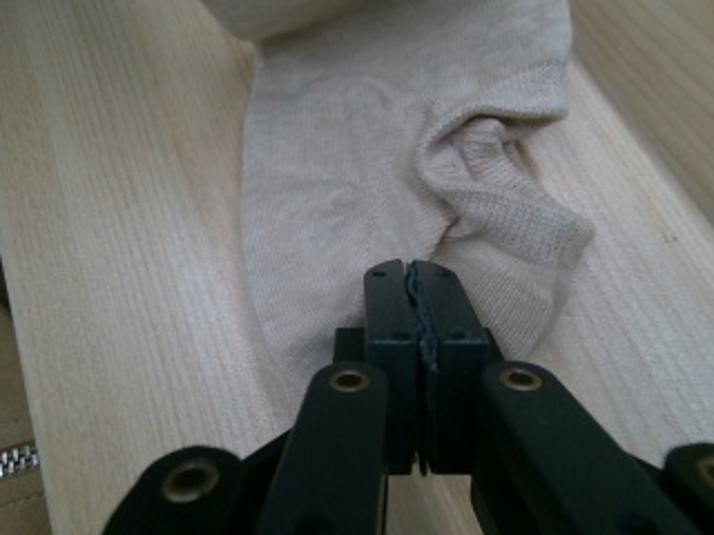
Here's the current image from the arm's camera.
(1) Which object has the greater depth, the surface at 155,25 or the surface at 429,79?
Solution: The surface at 155,25
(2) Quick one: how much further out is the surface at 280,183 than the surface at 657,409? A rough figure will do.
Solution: About 1 inch
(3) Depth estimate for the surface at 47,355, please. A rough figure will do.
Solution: About 5 inches
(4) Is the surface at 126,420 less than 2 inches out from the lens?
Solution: No
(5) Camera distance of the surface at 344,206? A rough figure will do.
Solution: About 5 inches
